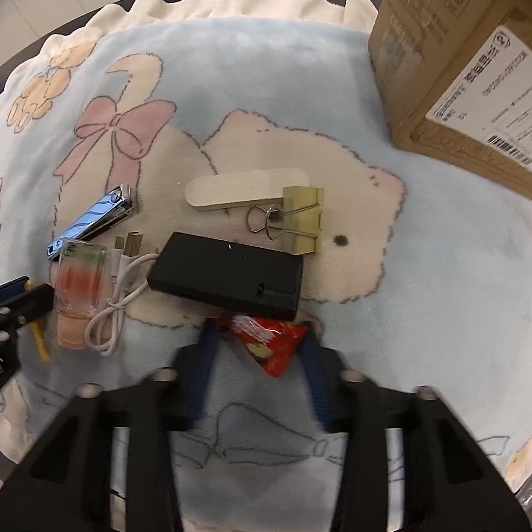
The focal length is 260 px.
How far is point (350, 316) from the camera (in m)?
0.122
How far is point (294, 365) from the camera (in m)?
0.119
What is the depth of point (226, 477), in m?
0.110
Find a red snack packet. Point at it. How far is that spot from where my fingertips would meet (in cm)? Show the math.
Where the fingertips would meet: at (257, 331), depth ≈ 12.9 cm
Red snack packet: at (269, 340), depth ≈ 10.7 cm
Forward = object depth - fingertip depth = 10.7 - 12.9 = -2.2 cm
Right of the fingertips ≈ 0.5 cm
Down from the fingertips ≈ -0.2 cm
Distance = √(forward² + right² + down²) = √((-2.2)² + 0.5² + (-0.2)²) = 2.3 cm
